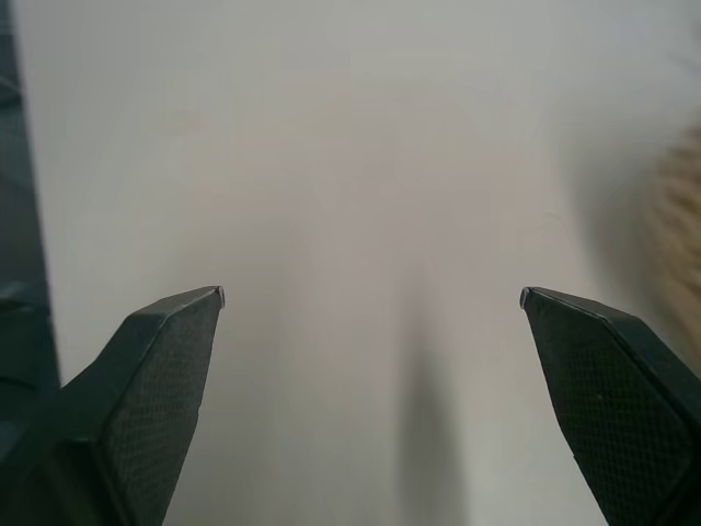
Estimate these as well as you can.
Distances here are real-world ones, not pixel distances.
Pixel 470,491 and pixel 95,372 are twelve centimetres apart.
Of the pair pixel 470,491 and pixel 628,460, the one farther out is pixel 470,491.
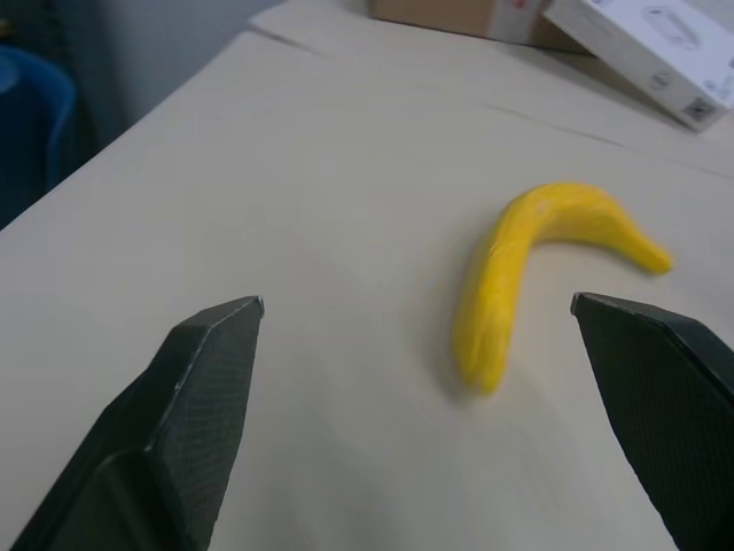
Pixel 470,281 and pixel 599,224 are nine centimetres apart.
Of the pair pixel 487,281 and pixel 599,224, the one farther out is pixel 599,224.
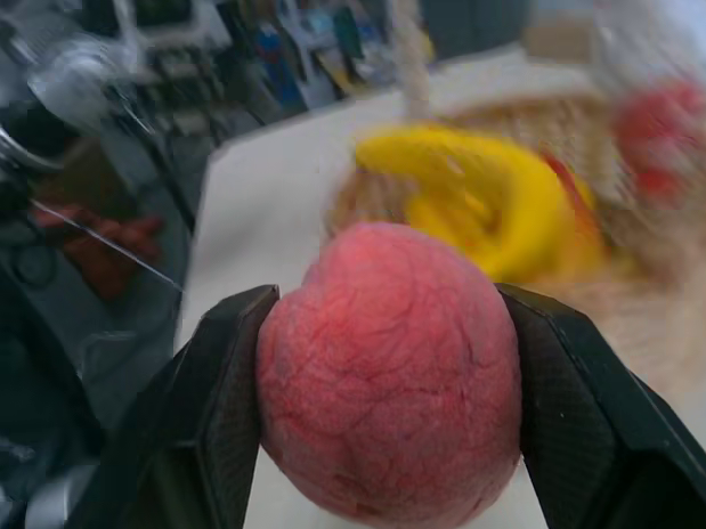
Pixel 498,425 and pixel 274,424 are four centimetres apart.
